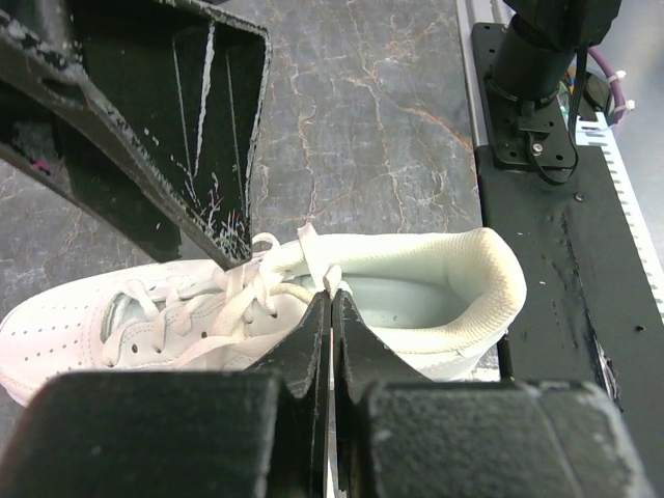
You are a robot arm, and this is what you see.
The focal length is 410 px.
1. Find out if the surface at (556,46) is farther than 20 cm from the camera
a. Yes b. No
a. Yes
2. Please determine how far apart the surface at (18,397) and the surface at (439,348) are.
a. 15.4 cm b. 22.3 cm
b. 22.3 cm
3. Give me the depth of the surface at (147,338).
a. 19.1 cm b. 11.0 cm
a. 19.1 cm
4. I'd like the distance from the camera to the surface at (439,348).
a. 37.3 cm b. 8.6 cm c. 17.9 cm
c. 17.9 cm
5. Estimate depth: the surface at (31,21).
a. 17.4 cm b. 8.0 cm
b. 8.0 cm
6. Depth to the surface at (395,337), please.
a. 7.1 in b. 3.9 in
a. 7.1 in
